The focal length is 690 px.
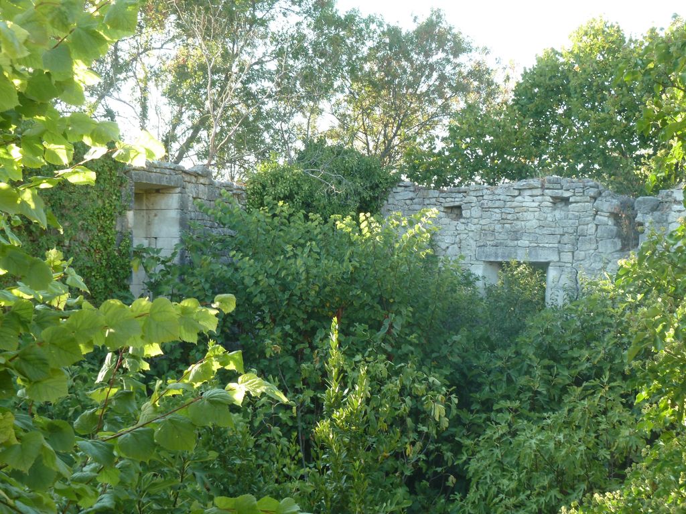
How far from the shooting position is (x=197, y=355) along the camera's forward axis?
5.18 metres

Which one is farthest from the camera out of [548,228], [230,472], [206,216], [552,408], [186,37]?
[186,37]

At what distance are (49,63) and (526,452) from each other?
3.55 metres

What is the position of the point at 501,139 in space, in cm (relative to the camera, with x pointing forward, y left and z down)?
(1418, -325, -241)

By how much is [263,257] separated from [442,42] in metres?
15.7

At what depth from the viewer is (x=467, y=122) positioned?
14.4 meters

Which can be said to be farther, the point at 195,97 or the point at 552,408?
the point at 195,97

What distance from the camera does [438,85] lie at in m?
19.8

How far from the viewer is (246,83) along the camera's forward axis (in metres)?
16.5

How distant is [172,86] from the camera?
54.0 ft

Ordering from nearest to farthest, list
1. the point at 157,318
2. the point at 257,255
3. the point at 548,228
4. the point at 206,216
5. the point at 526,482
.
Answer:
the point at 157,318 → the point at 526,482 → the point at 257,255 → the point at 206,216 → the point at 548,228

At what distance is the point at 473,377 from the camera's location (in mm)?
5469

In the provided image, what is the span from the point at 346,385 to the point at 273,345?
0.75 meters

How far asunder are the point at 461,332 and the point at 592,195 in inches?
179

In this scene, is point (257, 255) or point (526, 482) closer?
point (526, 482)

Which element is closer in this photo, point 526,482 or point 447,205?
point 526,482

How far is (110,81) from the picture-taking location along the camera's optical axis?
1577 centimetres

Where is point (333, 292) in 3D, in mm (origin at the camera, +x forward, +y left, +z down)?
(5543, 73, 288)

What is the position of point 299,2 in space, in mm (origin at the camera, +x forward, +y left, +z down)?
(16797, 1050, -6197)

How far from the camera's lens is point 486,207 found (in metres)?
10.0

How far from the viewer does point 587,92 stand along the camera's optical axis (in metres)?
14.0

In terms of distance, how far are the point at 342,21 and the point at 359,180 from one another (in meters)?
8.31

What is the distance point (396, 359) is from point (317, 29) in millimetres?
13373
